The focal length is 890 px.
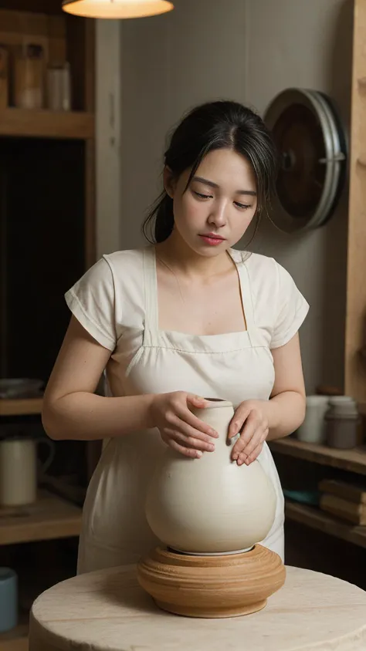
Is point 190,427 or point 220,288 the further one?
point 220,288

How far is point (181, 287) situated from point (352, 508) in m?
0.87

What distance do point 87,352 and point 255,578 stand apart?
48 cm

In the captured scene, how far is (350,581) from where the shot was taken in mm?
2381

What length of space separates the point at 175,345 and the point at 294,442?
1.03 metres

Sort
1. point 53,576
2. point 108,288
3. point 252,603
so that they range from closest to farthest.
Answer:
point 252,603
point 108,288
point 53,576

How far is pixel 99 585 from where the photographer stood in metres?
1.38

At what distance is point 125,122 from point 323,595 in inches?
104

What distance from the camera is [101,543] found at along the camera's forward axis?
1563mm

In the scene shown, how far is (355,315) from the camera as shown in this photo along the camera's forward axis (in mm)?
2408

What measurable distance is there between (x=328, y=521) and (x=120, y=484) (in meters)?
0.85

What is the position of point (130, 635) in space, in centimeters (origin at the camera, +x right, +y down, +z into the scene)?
(-7, 41, 117)

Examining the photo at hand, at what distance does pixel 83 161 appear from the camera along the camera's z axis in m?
3.55

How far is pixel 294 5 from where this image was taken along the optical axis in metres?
2.68

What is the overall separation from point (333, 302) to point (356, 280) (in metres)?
0.19

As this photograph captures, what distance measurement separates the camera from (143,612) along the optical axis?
1268 mm

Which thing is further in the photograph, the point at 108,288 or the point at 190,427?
the point at 108,288

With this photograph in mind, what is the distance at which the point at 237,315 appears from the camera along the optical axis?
158 cm

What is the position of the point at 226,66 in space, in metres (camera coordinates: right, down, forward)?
(0.15, -0.89, 3.06)

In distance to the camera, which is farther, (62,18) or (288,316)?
(62,18)

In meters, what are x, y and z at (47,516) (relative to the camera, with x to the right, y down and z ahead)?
(-0.50, 0.70, 3.26)

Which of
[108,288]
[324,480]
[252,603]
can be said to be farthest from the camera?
[324,480]

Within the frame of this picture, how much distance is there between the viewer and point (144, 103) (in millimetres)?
3568
